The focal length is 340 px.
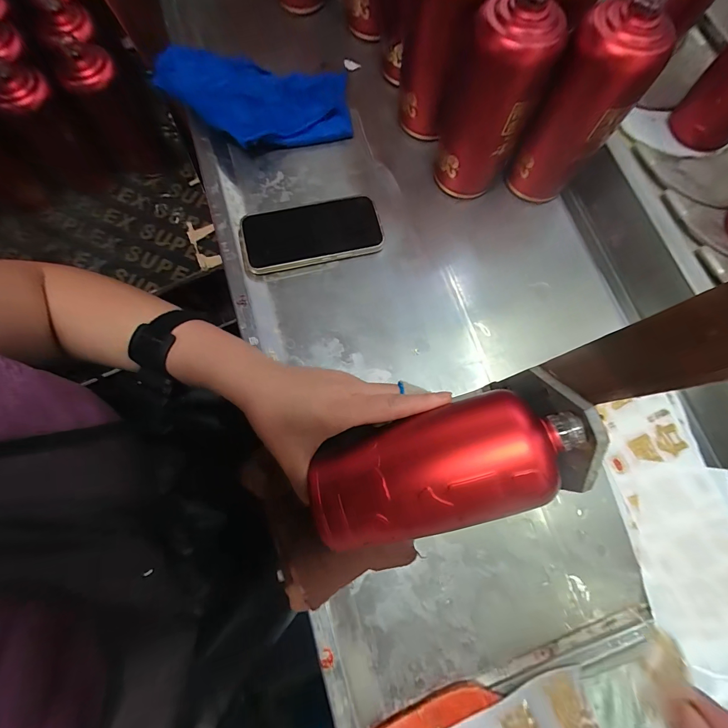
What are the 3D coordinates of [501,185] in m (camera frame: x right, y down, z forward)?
(0.170, -0.222, 0.422)

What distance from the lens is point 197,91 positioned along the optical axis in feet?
1.28

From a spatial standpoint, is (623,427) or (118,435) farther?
(623,427)

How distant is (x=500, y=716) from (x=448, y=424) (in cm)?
25.4

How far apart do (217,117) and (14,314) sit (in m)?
0.30

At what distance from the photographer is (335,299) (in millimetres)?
383

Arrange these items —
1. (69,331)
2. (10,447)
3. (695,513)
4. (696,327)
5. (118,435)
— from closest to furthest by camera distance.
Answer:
(696,327) < (10,447) < (118,435) < (69,331) < (695,513)

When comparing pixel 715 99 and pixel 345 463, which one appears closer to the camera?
pixel 345 463

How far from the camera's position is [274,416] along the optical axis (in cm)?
25.2

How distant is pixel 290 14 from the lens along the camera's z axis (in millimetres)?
457

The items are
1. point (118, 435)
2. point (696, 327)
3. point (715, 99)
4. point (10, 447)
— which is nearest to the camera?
point (696, 327)

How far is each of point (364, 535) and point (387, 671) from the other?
0.16 m

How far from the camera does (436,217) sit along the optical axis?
1.382 feet

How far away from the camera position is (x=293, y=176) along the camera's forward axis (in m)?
0.41

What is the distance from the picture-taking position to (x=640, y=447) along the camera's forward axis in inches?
13.83

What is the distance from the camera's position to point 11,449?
0.587 ft

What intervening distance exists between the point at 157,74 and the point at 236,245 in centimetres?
23.7

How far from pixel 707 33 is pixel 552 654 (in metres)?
0.79

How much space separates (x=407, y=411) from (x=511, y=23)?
0.33 meters

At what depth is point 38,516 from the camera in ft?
0.59

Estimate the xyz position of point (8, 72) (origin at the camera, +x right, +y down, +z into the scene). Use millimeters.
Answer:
(-438, -359, 419)

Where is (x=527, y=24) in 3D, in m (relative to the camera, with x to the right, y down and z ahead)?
(0.134, -0.278, 0.278)
